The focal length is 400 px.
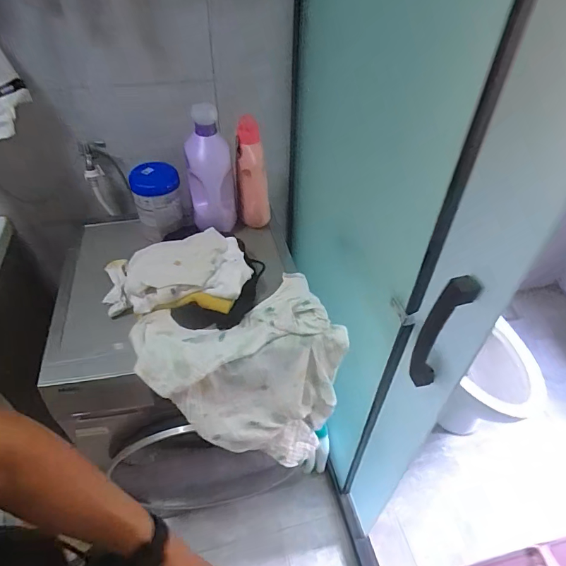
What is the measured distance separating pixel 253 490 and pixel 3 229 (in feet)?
3.675

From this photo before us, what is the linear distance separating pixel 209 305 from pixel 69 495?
533mm

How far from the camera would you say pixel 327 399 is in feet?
3.060

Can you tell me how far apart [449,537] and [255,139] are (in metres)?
1.493

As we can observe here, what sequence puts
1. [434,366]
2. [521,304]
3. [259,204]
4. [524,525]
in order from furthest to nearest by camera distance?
1. [521,304]
2. [524,525]
3. [259,204]
4. [434,366]

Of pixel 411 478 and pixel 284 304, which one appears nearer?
pixel 284 304

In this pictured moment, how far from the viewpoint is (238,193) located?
110.1 centimetres

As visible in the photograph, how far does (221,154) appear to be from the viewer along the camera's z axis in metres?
1.032

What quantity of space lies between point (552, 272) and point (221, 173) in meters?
1.708

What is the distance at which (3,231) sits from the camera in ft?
3.919

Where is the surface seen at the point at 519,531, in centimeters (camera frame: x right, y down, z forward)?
(86.5, 91.2, 144.8)

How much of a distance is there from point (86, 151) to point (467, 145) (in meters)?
1.008

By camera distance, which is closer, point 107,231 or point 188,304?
point 188,304

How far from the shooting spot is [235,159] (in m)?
1.038

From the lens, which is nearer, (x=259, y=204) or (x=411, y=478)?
(x=259, y=204)

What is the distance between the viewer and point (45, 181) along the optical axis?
43.13 inches

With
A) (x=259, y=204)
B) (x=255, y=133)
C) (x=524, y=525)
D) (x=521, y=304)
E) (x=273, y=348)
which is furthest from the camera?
(x=521, y=304)

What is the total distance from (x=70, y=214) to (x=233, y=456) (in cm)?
89.2

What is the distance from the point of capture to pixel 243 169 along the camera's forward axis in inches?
42.30

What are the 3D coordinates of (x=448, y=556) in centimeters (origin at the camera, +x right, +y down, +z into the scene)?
(57.9, 95.7, 138.3)

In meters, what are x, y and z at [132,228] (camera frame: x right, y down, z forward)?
(-0.446, -0.162, 1.169)

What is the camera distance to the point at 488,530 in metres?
1.426

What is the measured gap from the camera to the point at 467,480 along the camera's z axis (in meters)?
1.504
